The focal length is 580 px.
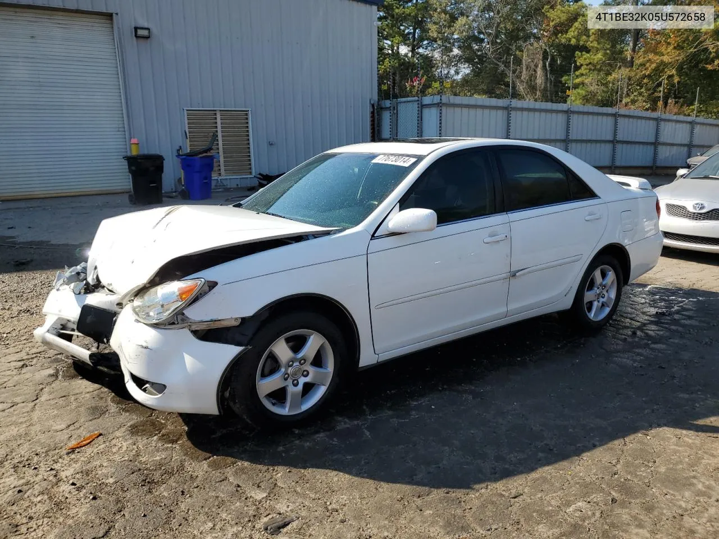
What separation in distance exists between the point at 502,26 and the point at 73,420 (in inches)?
1602

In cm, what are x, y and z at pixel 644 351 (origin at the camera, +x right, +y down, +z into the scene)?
(226, 65, 457)

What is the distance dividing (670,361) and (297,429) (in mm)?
2943

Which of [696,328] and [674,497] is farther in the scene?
[696,328]

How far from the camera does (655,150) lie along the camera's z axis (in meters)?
21.8

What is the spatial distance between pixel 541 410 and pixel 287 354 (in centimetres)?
163

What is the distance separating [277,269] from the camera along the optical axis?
3.06m

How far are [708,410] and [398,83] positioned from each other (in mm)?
35571

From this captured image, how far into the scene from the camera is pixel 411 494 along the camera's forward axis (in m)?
2.73

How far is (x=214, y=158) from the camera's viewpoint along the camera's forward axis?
42.5ft

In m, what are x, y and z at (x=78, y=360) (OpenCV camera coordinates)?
(-1.78, 0.58, 3.65)

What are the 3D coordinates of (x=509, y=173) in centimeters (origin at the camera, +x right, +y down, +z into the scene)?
(110, -71, 423)

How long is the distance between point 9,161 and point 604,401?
12860mm

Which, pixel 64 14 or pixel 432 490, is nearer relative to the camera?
pixel 432 490

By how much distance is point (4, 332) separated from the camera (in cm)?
484

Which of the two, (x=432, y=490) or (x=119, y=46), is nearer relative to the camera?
(x=432, y=490)

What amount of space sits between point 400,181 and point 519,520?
209 centimetres

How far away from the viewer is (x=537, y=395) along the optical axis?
3783 mm

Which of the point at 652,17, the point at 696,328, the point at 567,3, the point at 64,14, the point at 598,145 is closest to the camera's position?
the point at 696,328

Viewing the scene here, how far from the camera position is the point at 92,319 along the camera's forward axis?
329 centimetres

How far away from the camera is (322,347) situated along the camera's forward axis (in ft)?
10.9

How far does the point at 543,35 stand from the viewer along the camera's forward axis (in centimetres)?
3978

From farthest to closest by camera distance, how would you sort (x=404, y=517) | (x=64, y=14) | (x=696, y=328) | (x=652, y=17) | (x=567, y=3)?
(x=567, y=3) → (x=652, y=17) → (x=64, y=14) → (x=696, y=328) → (x=404, y=517)
